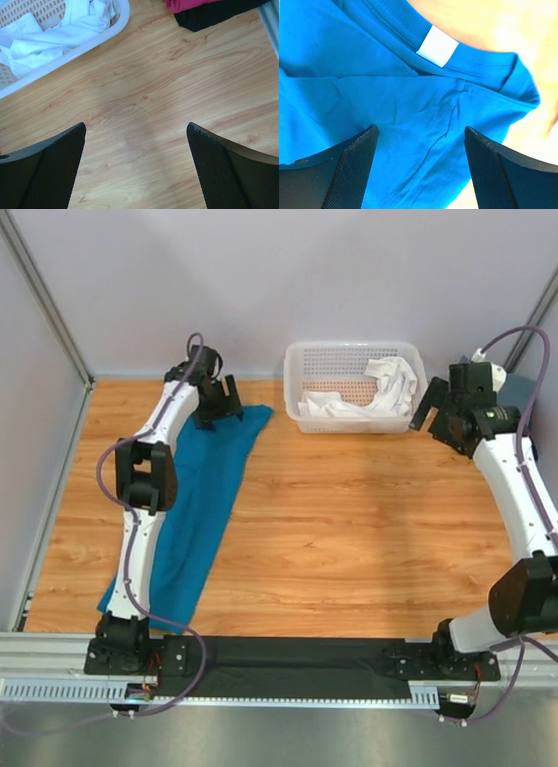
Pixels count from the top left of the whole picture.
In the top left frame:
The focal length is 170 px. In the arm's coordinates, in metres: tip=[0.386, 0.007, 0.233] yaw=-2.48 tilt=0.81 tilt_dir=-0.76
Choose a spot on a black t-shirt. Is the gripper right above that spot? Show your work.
Black t-shirt: at (214, 17)
Going straight down, the gripper lands at: (153, 106)
Gap right in the image ≈ 0.112 m
Gap up in the image ≈ 0.167 m
Image right, in the arm's axes = (cos(yaw), sin(yaw)) = (cos(-2.48), sin(-2.48)) = (-0.789, -0.614)
Image up, in the arm's axes = (-sin(yaw), cos(yaw)) = (0.614, -0.789)
Move = gap right · image right + gap up · image up = 0.112 · (-0.789, -0.614) + 0.167 · (0.614, -0.789) = (0.014, -0.201) m
New position = tip + move = (0.386, 0.007) + (0.014, -0.201) = (0.400, -0.194) m
Length of the move = √(0.014² + (-0.201)²) = 0.201 m
Lined up (within 0.02 m)? 0.201 ≥ 0.02, so no
